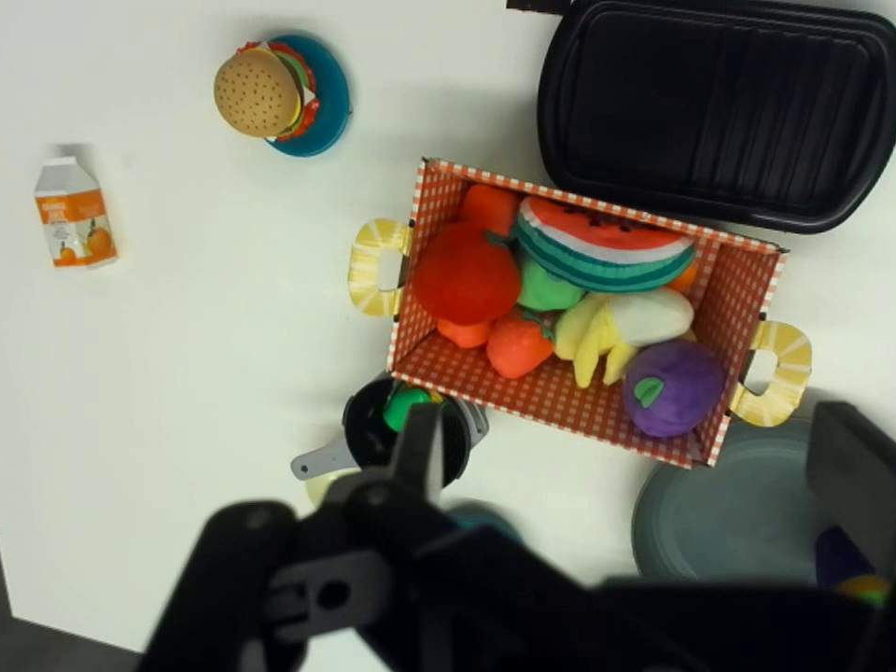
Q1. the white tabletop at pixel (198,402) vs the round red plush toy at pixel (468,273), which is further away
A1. white tabletop

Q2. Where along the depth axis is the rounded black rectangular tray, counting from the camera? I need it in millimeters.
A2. 542

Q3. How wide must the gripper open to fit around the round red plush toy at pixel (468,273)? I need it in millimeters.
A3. 79

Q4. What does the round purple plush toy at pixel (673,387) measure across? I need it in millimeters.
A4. 77

